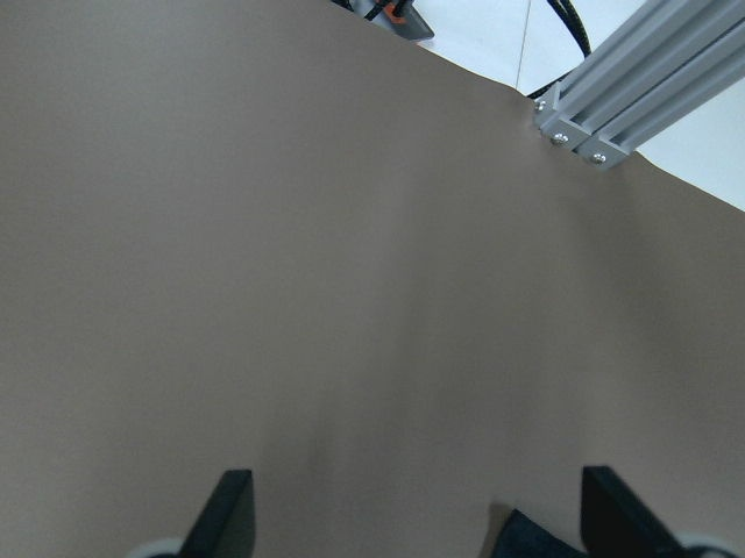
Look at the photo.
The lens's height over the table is 24 cm.
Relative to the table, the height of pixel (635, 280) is 0 cm.
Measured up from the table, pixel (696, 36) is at 12 cm.
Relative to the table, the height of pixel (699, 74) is 10 cm.
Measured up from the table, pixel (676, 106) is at 8 cm.
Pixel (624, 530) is 14 cm above the table.
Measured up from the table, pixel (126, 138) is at 0 cm.
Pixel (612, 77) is 7 cm above the table.
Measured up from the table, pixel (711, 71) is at 10 cm.
